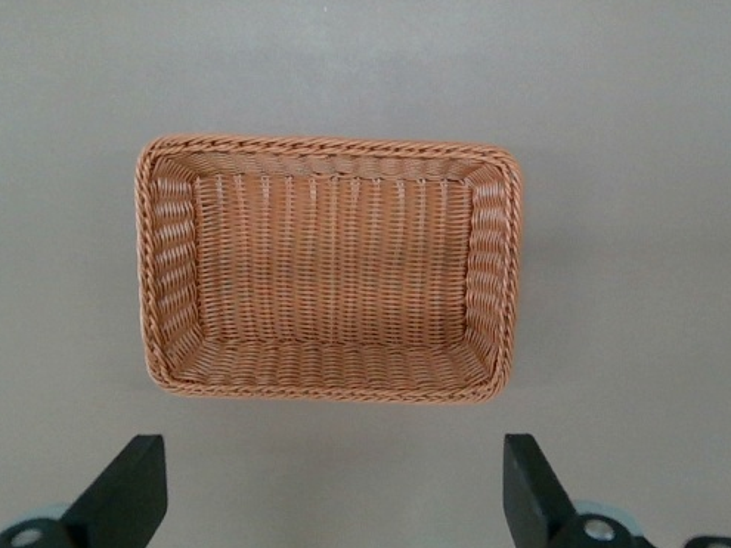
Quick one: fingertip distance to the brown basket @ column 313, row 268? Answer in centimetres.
41.4 cm
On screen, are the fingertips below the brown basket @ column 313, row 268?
yes
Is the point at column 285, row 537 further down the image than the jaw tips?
yes
